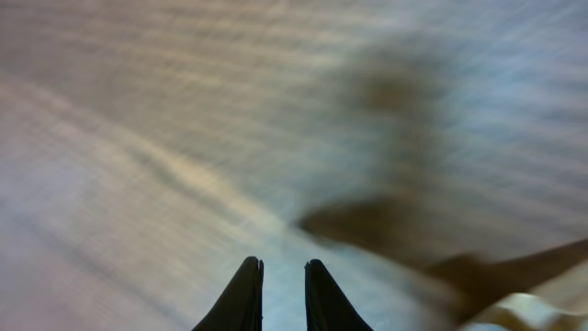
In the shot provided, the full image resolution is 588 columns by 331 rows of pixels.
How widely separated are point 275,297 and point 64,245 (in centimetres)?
12.4

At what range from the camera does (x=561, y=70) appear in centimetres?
8.4

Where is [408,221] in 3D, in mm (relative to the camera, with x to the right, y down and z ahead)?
(40, 20, 103)

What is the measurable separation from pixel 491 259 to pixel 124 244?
0.157m

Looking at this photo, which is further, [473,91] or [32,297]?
[32,297]

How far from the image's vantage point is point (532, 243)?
0.301 ft

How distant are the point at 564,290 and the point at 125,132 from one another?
17.6 centimetres

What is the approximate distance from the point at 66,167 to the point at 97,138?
2.9 cm

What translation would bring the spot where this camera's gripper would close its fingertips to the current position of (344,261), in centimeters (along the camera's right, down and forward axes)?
(2.0, 0.2, 1.7)

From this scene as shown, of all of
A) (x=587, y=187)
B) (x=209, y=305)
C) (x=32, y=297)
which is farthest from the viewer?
(x=32, y=297)

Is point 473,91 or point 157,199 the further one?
point 157,199

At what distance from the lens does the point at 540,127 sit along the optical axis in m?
0.087

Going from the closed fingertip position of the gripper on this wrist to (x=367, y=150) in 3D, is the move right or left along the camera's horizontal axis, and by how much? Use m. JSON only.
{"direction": "right", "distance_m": 0.027}

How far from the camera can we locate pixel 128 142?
13.8cm

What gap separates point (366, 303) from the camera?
0.365 feet

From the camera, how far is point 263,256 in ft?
0.403

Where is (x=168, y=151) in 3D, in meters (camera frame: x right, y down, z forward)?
(-0.054, -0.006, 0.132)

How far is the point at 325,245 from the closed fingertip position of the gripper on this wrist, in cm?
2.3

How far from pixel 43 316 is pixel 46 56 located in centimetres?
14.9

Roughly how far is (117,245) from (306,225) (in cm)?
10.1

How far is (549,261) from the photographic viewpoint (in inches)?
3.58

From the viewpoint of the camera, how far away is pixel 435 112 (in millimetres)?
96

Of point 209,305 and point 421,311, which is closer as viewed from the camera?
point 421,311

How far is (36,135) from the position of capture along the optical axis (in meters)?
0.158

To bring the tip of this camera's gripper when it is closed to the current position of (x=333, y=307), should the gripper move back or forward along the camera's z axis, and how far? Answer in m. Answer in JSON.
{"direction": "back", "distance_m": 0.031}

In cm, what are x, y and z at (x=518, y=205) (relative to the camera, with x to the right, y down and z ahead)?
(7.1, 1.3, 9.2)

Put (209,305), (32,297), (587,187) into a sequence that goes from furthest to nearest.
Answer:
(32,297), (209,305), (587,187)
